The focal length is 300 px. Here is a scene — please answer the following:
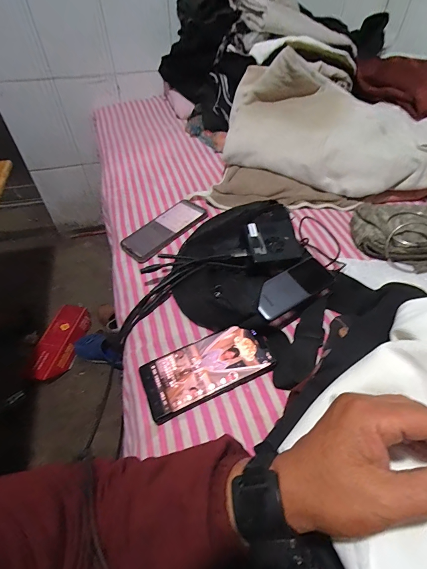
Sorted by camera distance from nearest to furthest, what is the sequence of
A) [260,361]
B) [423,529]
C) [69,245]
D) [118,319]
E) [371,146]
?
[423,529] < [260,361] < [118,319] < [371,146] < [69,245]

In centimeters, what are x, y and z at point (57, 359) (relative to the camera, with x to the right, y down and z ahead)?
(-50.7, 24.5, 98.7)

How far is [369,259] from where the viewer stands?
20.31 inches

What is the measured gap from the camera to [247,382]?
37.3 cm

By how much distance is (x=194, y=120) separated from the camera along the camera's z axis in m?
0.822

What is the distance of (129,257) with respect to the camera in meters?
0.539

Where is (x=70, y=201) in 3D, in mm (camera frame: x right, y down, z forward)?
(-628, -363, 1327)

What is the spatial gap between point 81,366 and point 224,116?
87.3 cm

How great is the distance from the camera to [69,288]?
49.44 inches

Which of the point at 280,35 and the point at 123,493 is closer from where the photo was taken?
the point at 123,493

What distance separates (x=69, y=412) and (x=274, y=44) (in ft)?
3.566

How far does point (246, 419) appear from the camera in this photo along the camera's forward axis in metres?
0.349

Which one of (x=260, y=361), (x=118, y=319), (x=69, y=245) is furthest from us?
(x=69, y=245)

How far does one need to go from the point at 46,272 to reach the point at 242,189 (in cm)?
98.1

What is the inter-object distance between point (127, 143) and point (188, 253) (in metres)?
0.504

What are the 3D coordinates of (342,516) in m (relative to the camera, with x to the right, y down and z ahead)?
(0.076, 0.137, 0.178)

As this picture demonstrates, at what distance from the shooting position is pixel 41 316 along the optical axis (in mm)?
1181

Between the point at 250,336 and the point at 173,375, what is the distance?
11.0 centimetres

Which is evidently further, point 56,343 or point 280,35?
point 56,343

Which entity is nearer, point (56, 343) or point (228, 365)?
point (228, 365)

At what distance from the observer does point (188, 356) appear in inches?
15.43

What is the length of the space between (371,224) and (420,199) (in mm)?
204

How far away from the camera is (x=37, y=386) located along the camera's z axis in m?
0.944
